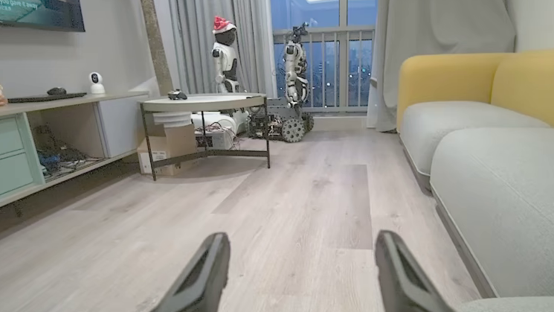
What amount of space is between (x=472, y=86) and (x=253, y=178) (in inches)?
62.19

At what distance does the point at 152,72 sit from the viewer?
3.092 meters

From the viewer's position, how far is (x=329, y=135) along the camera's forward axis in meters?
3.240

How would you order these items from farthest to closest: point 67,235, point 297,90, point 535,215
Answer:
point 297,90 → point 67,235 → point 535,215

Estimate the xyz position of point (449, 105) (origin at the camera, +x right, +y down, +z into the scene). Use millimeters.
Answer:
(1003, -290, 2129)

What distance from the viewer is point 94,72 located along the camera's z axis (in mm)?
2362

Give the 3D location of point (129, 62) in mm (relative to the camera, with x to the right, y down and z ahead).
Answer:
(-1070, -672, 2824)

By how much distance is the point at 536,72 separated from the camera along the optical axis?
1.798m

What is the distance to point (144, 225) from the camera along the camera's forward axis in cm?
158.4

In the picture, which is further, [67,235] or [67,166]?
[67,166]

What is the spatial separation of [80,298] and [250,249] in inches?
20.97

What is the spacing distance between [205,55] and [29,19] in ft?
5.419

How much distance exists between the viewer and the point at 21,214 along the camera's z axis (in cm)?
179.4

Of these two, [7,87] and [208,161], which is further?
[208,161]

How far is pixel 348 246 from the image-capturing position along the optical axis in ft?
4.159

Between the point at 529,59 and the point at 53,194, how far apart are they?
2653 millimetres

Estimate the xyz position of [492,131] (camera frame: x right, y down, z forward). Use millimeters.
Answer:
(806, -90, 1351)

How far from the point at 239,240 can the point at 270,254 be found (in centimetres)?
17.3

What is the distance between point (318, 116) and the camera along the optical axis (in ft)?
12.182

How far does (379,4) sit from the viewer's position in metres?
3.254

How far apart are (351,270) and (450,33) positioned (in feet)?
8.425

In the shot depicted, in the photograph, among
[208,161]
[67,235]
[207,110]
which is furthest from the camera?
[208,161]
